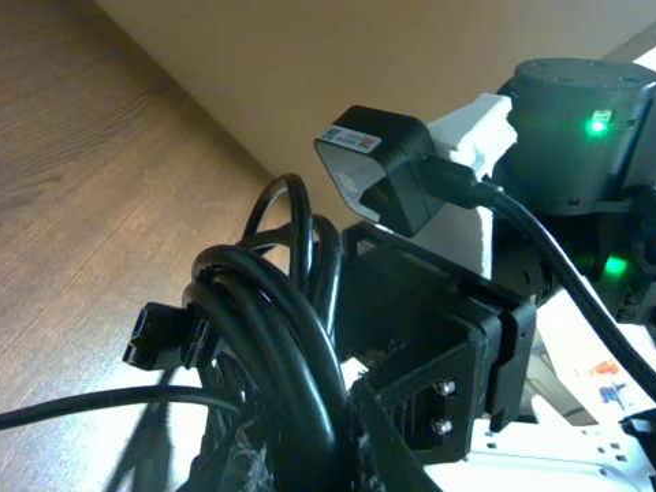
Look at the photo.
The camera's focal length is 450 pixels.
As for the surface at x=403, y=186 and the surface at x=547, y=157, the farther away is the surface at x=547, y=157.
The Euclidean distance from the surface at x=608, y=246 to the surface at x=602, y=215 measures 0.02 m.
From the surface at x=547, y=157 to the surface at x=403, y=186 it is 0.08 m.
As the crow flies, the surface at x=561, y=166 to the surface at x=301, y=429 is 0.17 m.
Between the surface at x=41, y=361 and the surface at x=608, y=246, the greater distance from the camera belongs to the surface at x=41, y=361.
Comparing the surface at x=602, y=215 and the surface at x=301, y=429, the smaller distance from the camera belongs to the surface at x=301, y=429.
